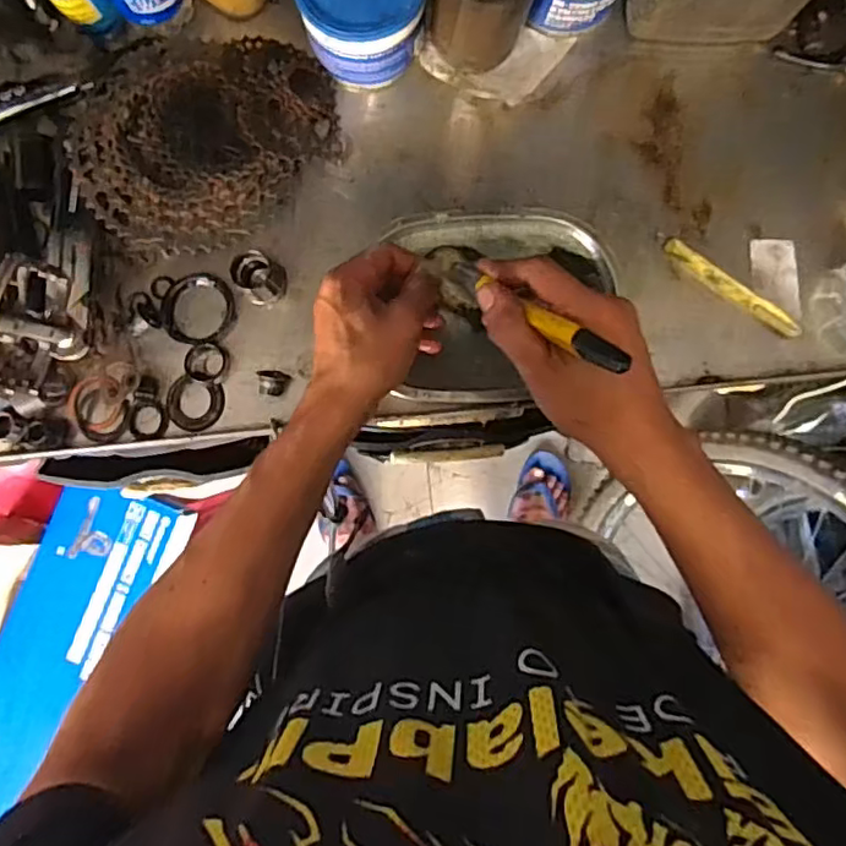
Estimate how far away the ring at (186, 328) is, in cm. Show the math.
Edge pixels: (160, 309), (237, 309)
Real span: about 6.4 cm
Apparent span = 237 - 160 = 77 px
Focal length: about 700 px
Depth = focal length * real span / apparent span = 700 * 6.4 / 77 = 58.2 cm
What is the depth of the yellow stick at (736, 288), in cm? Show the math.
Edge pixels: (663, 244), (798, 335)
Real span: about 13.4 cm
Apparent span = sqrt((798 - 663)^2 + (335 - 244)^2) = 163 px
Depth = focal length * real span / apparent span = 700 * 13.4 / 163 = 57.5 cm
